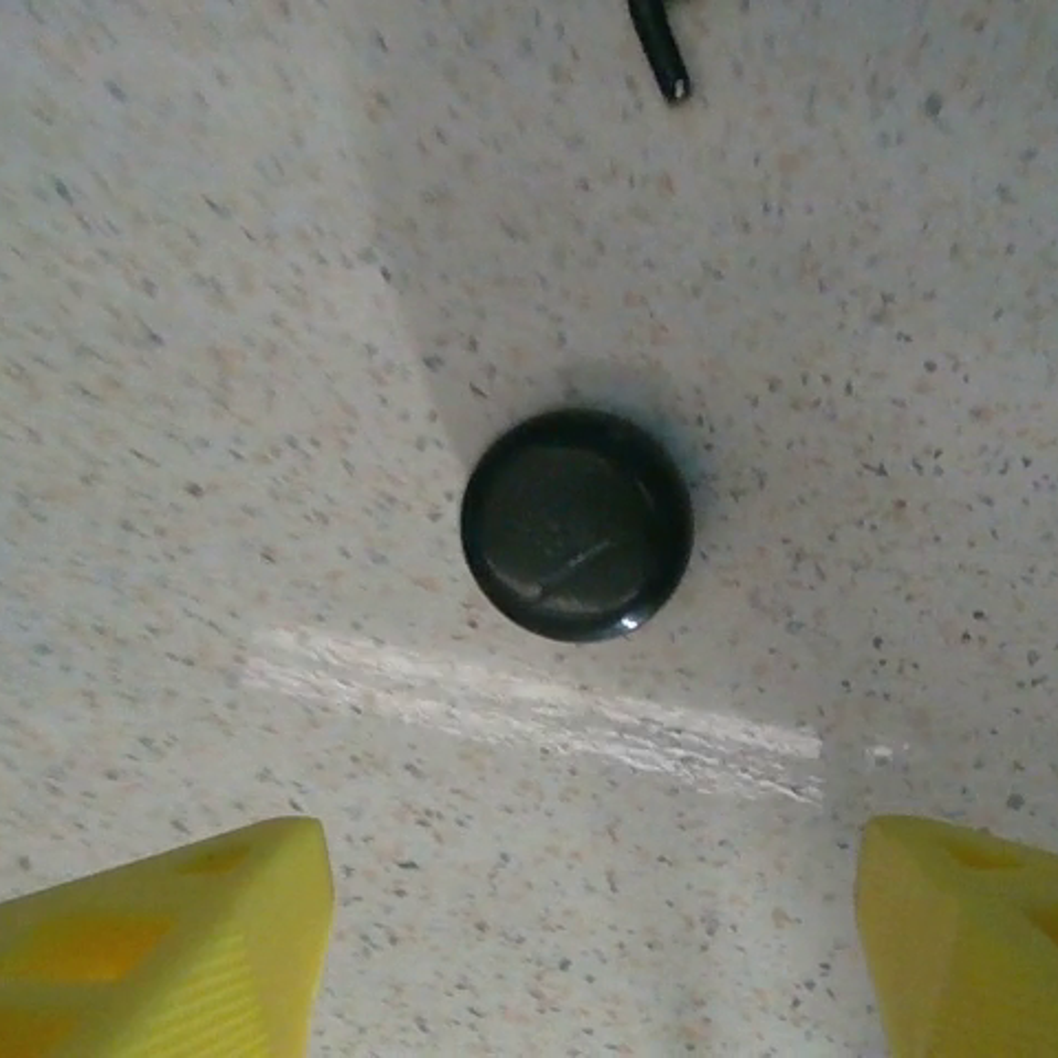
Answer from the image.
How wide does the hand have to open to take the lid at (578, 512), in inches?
1.9
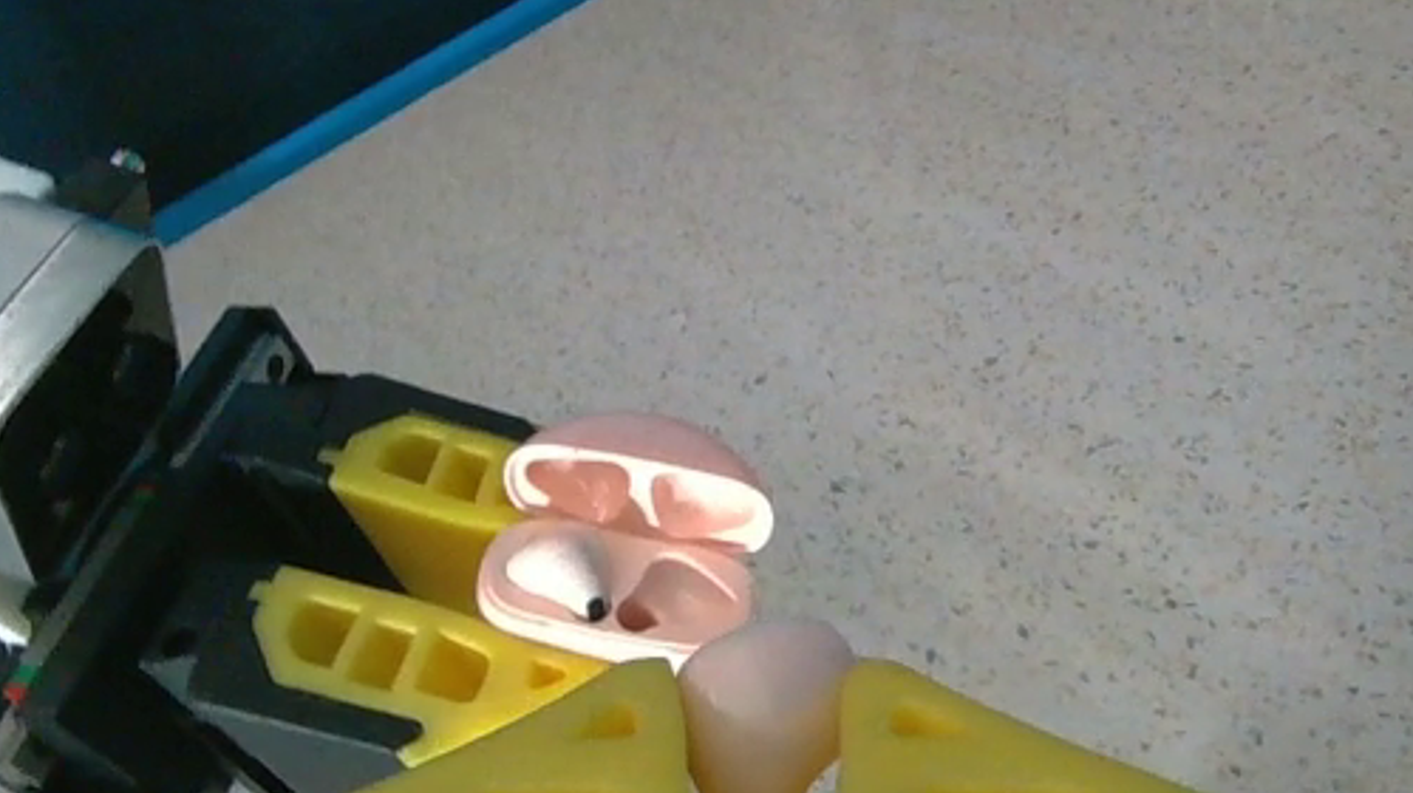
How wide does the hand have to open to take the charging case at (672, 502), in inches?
1.6
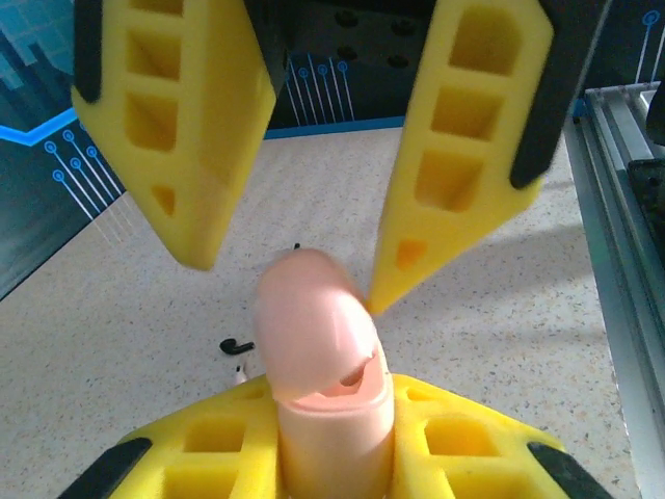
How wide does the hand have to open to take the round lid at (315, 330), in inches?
0.8
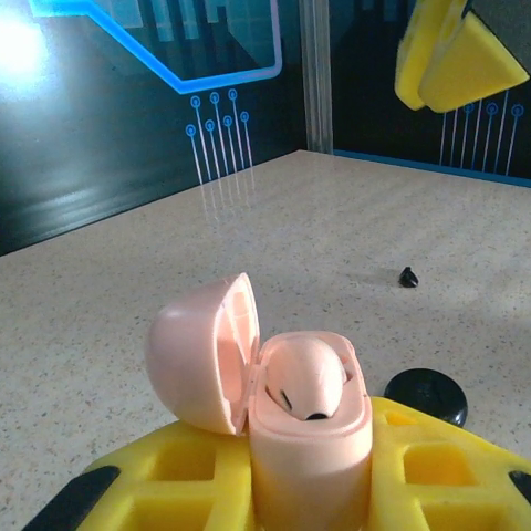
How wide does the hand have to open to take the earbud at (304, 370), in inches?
0.5
